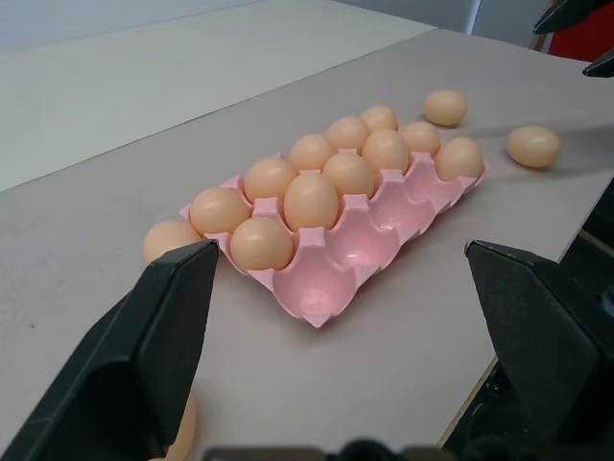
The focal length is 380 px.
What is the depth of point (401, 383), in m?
0.204
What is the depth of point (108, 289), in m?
0.245
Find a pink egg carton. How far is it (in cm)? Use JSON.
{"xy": [336, 259], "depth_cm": 24.4}
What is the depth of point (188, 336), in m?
0.078
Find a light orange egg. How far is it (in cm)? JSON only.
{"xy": [385, 151], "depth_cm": 30.0}
